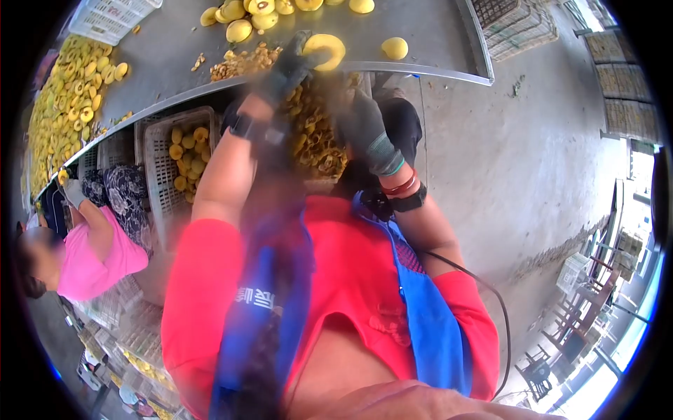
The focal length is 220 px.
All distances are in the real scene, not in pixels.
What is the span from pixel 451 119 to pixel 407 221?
78.7cm

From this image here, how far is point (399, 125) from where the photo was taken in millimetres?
403

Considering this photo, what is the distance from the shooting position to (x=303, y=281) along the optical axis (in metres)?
0.20

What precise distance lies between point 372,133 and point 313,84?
48.5 centimetres

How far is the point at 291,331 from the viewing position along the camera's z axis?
15.8 centimetres

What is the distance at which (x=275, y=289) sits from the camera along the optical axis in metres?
0.19

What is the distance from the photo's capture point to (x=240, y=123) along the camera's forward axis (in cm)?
29.0

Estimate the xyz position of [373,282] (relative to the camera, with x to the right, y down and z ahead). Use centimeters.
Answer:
(4.1, 9.9, 25.0)

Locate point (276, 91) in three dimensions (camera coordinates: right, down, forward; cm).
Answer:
(-9.6, -16.8, 28.7)

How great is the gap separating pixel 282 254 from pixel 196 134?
0.79 m

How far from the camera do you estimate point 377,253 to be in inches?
11.63

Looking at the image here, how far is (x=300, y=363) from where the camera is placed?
0.14m

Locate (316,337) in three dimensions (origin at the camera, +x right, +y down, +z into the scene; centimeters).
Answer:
(-2.1, 11.8, 15.9)

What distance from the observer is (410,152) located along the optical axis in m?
0.45

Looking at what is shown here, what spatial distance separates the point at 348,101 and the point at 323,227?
19.6 cm

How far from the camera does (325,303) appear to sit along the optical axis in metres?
0.21

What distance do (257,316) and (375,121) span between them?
281mm
